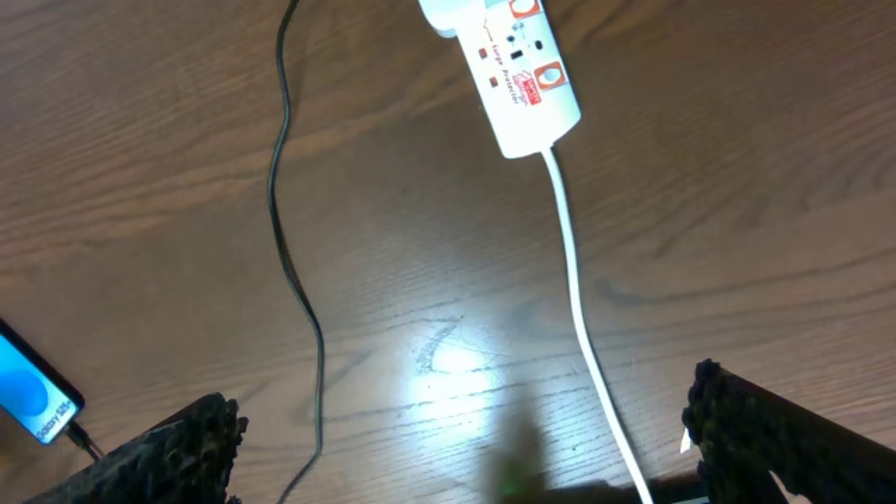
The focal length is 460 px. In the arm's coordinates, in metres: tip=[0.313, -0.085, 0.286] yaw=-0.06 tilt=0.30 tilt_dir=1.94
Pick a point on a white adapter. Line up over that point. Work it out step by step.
White adapter: at (499, 27)
Spot straight below the gripper: (490, 237)
Gap right in the picture ≈ 0.005 m
Gap up in the picture ≈ 0.158 m
Picture right, in the arm's axes = (cos(yaw), sin(yaw)) = (cos(-0.06), sin(-0.06)) = (0.998, -0.060)
Picture up, in the arm's axes = (-sin(yaw), cos(yaw)) = (0.060, 0.998)
Move = gap right · picture right + gap up · picture up = 0.005 · (0.998, -0.060) + 0.158 · (0.060, 0.998) = (0.014, 0.157) m
Goal = tip + move = (0.313, -0.085) + (0.014, 0.157) = (0.327, 0.072) m
Distance to move = √(0.014² + 0.157²) = 0.158 m
Lined up to begin with (within 0.02 m)? 0.158 ≥ 0.02, so no
